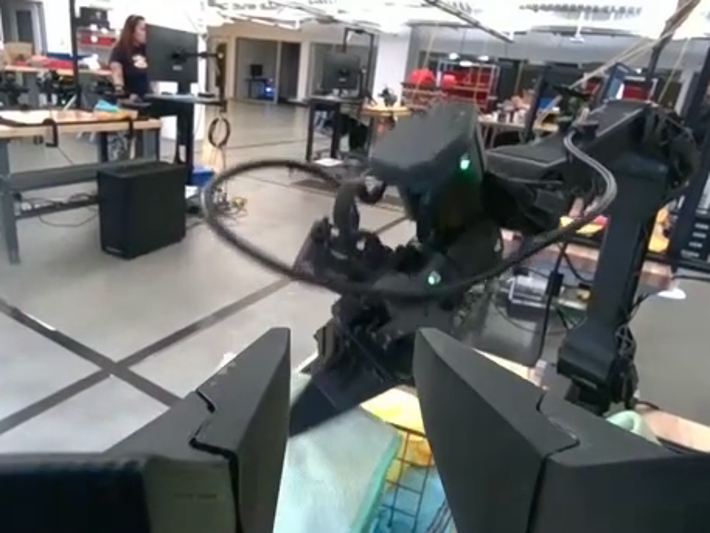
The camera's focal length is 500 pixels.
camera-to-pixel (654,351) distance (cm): 308
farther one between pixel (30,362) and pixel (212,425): pixel (30,362)
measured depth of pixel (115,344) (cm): 241
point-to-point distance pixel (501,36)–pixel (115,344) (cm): 489
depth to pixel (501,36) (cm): 537
